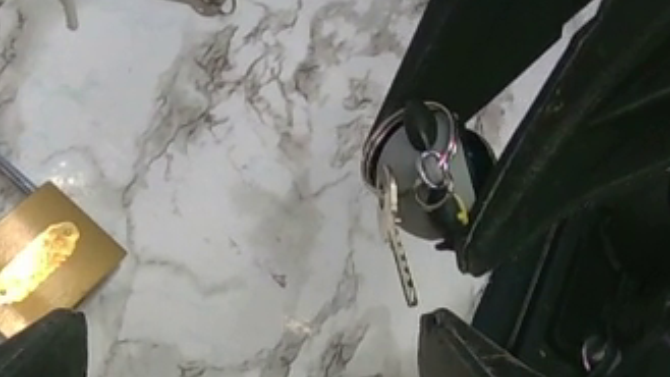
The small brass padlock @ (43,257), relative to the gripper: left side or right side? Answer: Left.
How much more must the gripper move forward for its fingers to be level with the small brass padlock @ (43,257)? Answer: About 5 inches.
